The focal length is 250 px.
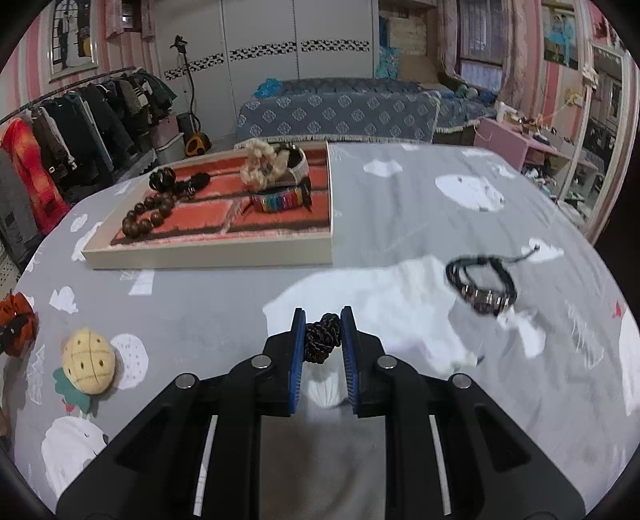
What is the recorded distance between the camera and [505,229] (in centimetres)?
23.4

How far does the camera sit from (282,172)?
0.945 ft

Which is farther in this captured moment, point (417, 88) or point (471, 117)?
point (417, 88)

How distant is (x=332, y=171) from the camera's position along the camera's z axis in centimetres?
35.3

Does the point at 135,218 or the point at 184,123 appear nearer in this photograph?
the point at 135,218

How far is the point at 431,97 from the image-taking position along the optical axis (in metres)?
1.303

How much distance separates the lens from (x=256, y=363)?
0.073 meters

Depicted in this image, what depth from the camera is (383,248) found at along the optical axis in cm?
22.7

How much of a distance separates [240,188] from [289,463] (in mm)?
334

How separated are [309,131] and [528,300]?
4.867 ft

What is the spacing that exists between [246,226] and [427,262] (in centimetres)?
19.3

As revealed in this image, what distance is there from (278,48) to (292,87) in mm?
719

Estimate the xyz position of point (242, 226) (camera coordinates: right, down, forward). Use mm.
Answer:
(-87, -31, 270)

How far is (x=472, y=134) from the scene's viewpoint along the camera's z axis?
56.56 inches

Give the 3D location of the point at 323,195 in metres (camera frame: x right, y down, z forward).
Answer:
(0.005, -0.074, 0.304)

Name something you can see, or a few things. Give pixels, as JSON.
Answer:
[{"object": "dark braided bracelet", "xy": [322, 338]}]

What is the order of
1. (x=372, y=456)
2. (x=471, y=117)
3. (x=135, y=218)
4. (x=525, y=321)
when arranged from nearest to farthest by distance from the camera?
(x=372, y=456) < (x=525, y=321) < (x=135, y=218) < (x=471, y=117)

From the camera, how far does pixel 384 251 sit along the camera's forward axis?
0.737 ft
